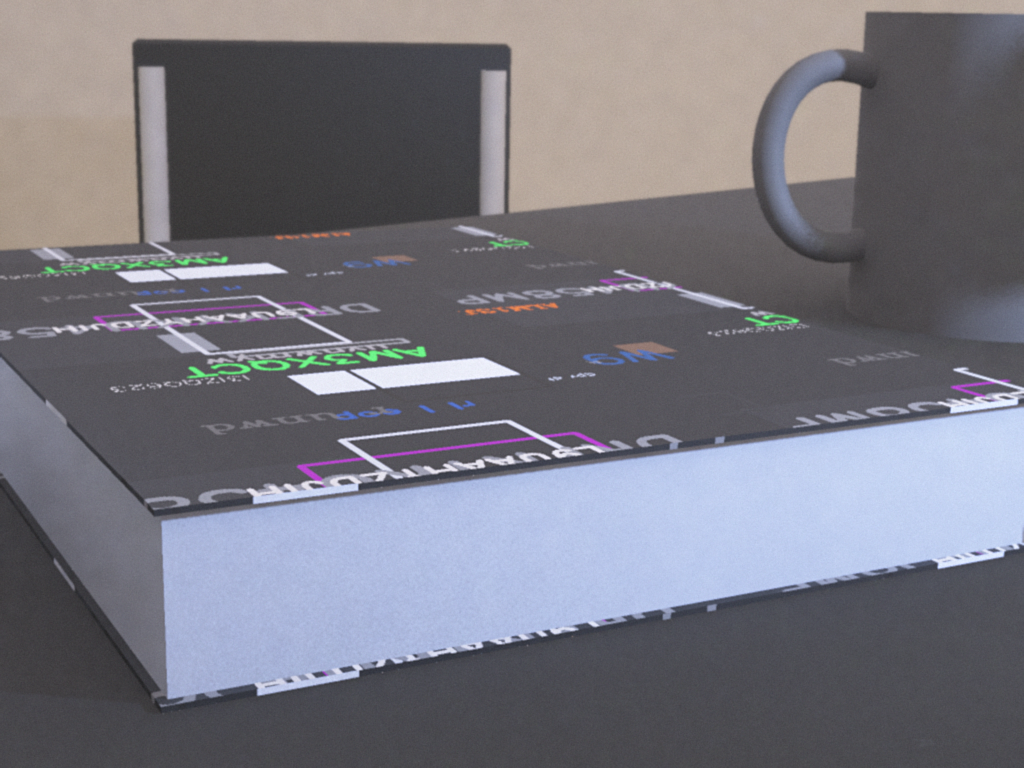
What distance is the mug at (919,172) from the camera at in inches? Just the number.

18.9

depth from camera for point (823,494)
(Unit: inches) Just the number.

10.6

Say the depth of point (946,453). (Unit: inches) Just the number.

11.0

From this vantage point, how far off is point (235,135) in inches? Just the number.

71.0

